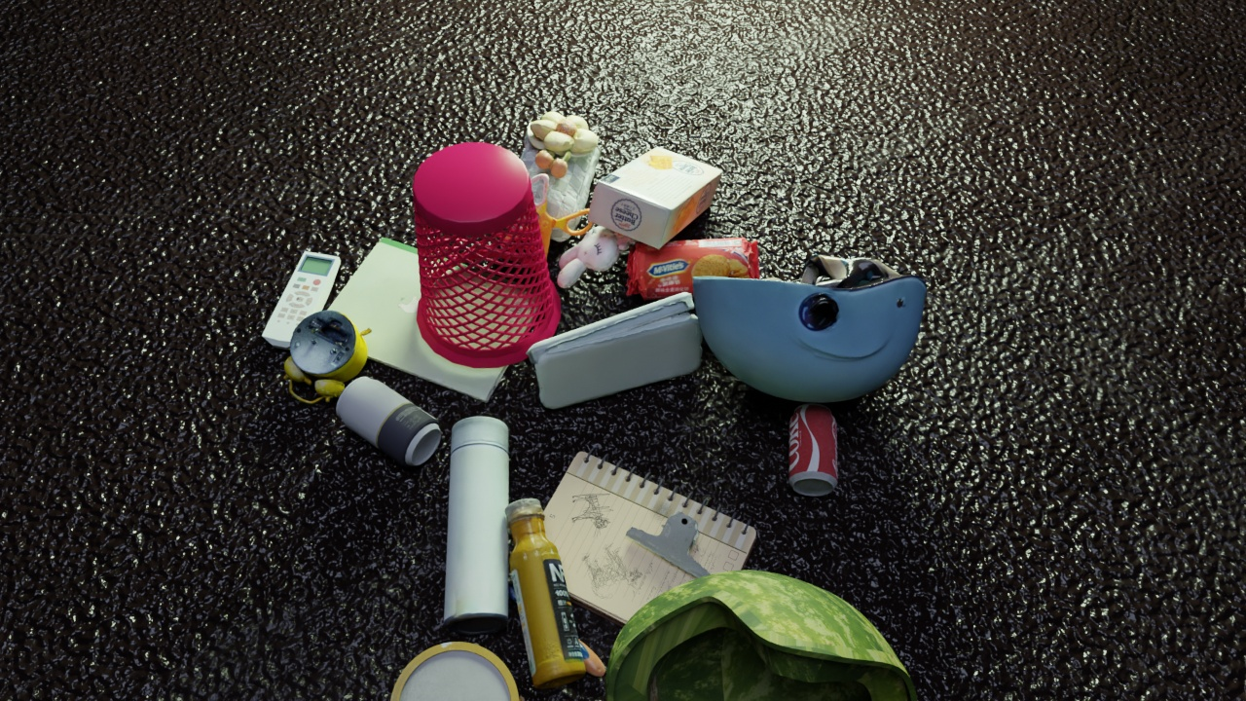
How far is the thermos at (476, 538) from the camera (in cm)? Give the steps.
Edges: (478, 416), (476, 633)
Real size across the view ≈ 23.4 cm
Size in pixels = sqrt((478 - 476)^2 + (633 - 416)^2) = 217 px
Focal length ≈ 890 px
Depth = focal length * real size / size in pixels = 890 * 23.4 / 217 = 96.0 cm
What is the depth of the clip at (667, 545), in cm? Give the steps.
Edges: (630, 528), (707, 575)
Real size across the view ≈ 9.6 cm
Size in pixels = sqrt((707 - 630)^2 + (575 - 528)^2) = 90 px
Depth = focal length * real size / size in pixels = 890 * 9.6 / 90 = 94.9 cm
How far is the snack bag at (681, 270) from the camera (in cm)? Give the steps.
Edges: (627, 273), (759, 263)
Real size across the view ≈ 17.1 cm
Size in pixels = sqrt((759 - 627)^2 + (273 - 263)^2) = 132 px
Depth = focal length * real size / size in pixels = 890 * 17.1 / 132 = 115.3 cm
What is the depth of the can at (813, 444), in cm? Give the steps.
Edges: (813, 404), (813, 496)
Real size across the view ≈ 10.5 cm
Size in pixels = 496 - 404 = 92 px
Depth = focal length * real size / size in pixels = 890 * 10.5 / 92 = 101.6 cm
